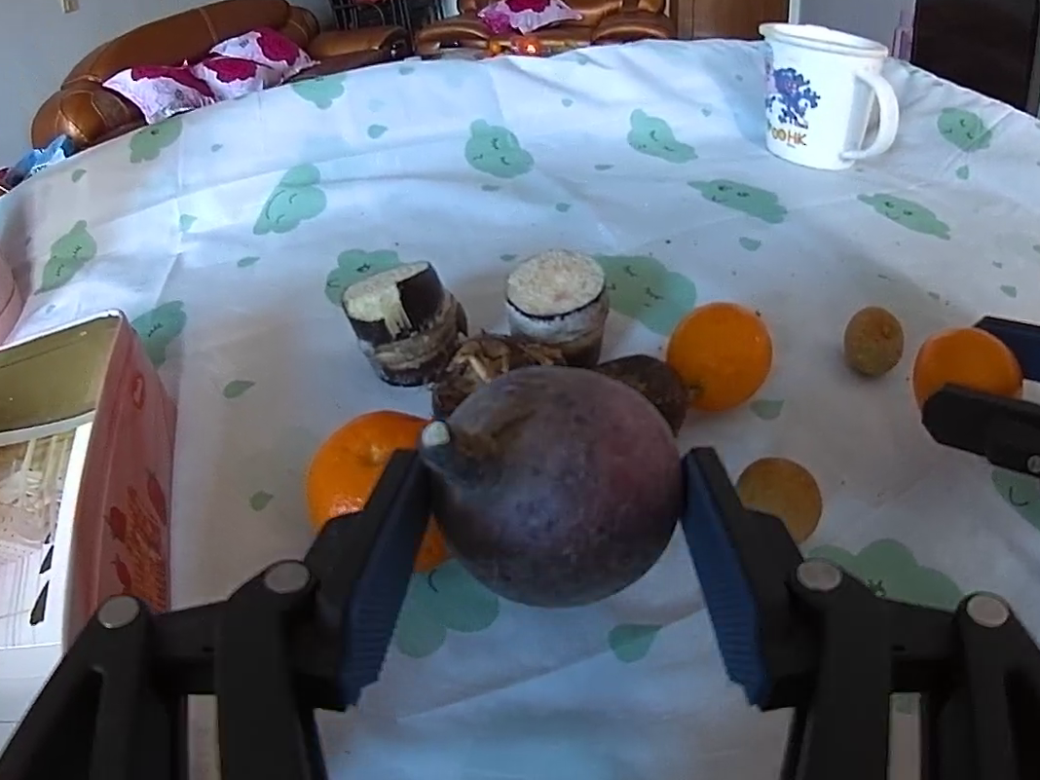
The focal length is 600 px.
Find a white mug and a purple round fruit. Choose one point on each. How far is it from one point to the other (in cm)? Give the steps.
White mug: pixel (826, 82), depth ≈ 35.8 cm
Purple round fruit: pixel (556, 468), depth ≈ 9.9 cm
Difference in the image plane ≈ 26.3 cm
Depth difference = 35.8 - 9.9 = 25.9 cm
Total distance = sqrt(difference in the image plane^2 + depth difference^2) = sqrt(26.3^2 + 25.9^2) = 36.9 cm
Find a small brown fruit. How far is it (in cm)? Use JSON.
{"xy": [874, 336], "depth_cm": 20.5}
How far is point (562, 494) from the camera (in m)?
0.10
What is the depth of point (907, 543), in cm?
14.9
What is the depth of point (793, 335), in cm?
23.5
